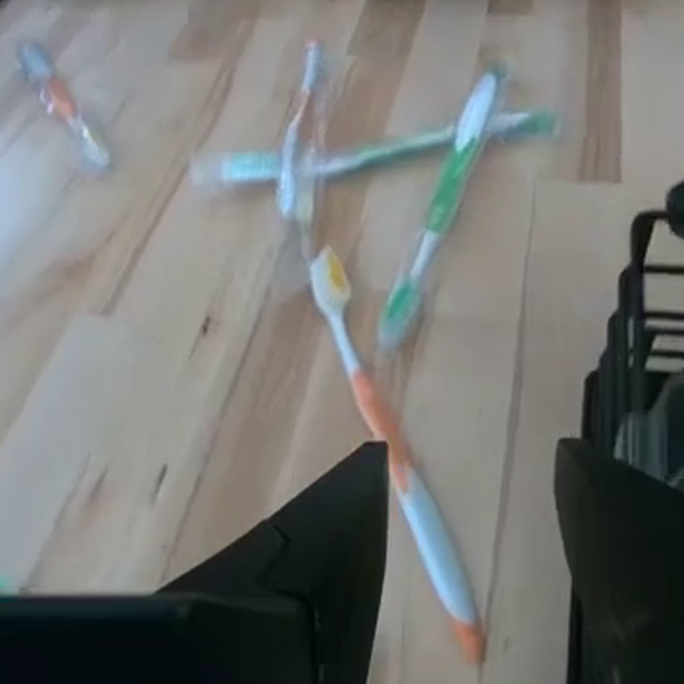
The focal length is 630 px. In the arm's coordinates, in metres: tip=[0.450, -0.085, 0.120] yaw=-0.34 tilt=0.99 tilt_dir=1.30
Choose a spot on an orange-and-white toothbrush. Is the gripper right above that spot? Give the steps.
Orange-and-white toothbrush: pixel (329, 281)
Spot straight below the gripper: (494, 633)
Gap right in the image: about -0.065 m
Gap up in the image: about 0.147 m
Image right, in the arm's axes = (cos(yaw), sin(yaw)) = (cos(-0.34), sin(-0.34)) = (0.943, -0.333)
Image up, in the arm's axes = (-sin(yaw), cos(yaw)) = (0.333, 0.943)
Move = gap right * image right + gap up * image up = -0.065 * (0.943, -0.333) + 0.147 * (0.333, 0.943) = (-0.012, 0.160) m
New position = tip + move = (0.450, -0.085) + (-0.012, 0.160) = (0.438, 0.075) m
Length of the move = sqrt((-0.012)^2 + 0.160^2) = 0.160 m
Lined up (within 0.02 m)? 0.160 >= 0.02, so no
